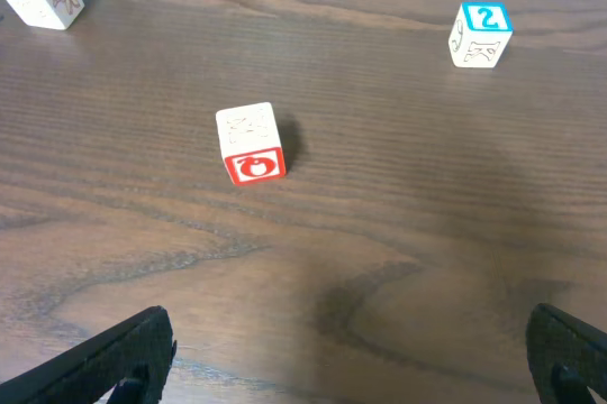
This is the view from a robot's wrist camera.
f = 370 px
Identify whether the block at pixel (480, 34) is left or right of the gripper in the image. Pretty sure it's right.
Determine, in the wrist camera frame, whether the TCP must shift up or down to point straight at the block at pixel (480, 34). Should be up.
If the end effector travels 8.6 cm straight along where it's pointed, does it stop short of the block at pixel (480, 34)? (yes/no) yes
